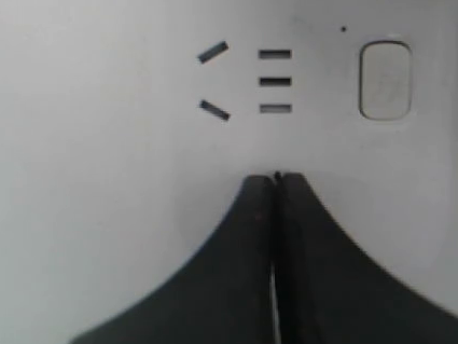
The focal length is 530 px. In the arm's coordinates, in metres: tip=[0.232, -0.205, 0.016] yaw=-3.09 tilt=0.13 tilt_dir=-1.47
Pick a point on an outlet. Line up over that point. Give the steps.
Outlet: at (252, 81)
Where the gripper would land: (276, 178)
Gap right in the image ≈ -0.006 m
Gap up in the image ≈ 0.033 m
Image right, in the arm's axes = (cos(yaw), sin(yaw)) = (cos(-3.09), sin(-3.09)) = (-0.999, -0.052)
Image up, in the arm's axes = (-sin(yaw), cos(yaw)) = (0.052, -0.999)
Move = gap right · image right + gap up · image up = -0.006 · (-0.999, -0.052) + 0.033 · (0.052, -0.999) = (0.008, -0.033) m
Target = tip + move = (0.232, -0.205) + (0.008, -0.033) = (0.240, -0.238) m
Distance to move = √(0.008² + (-0.033)²) = 0.034 m
Lined up before the move (within 0.02 m)? 0.034 ≥ 0.02, so no
